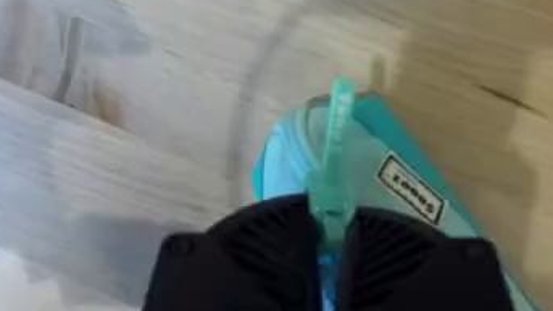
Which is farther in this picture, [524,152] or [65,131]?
[65,131]

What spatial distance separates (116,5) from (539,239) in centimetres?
24.1

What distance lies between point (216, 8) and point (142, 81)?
0.054m

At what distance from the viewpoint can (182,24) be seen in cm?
29.9

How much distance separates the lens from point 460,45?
0.905ft

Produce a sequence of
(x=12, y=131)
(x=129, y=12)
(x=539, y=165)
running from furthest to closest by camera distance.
(x=12, y=131) → (x=129, y=12) → (x=539, y=165)

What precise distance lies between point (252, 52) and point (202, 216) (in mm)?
90

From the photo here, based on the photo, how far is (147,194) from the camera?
12.54 inches

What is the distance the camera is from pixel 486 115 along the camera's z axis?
0.279m

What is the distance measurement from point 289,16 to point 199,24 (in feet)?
0.149

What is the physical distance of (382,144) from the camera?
0.225 metres

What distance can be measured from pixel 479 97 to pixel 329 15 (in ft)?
0.271

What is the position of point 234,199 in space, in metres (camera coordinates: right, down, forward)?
(-0.021, 0.023, 0.311)

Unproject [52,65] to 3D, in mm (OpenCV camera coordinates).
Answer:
(-115, -47, 315)

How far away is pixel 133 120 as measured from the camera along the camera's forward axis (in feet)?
1.025

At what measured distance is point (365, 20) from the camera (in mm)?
282

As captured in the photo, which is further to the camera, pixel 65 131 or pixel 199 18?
pixel 65 131

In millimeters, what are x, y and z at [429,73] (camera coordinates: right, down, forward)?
(74, -40, 281)

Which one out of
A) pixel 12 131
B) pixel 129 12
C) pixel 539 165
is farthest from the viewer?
pixel 12 131

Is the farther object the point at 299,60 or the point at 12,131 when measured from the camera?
the point at 12,131

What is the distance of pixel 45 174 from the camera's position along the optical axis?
1.073 feet

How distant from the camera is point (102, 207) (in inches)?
12.77

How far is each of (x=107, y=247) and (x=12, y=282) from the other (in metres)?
0.062
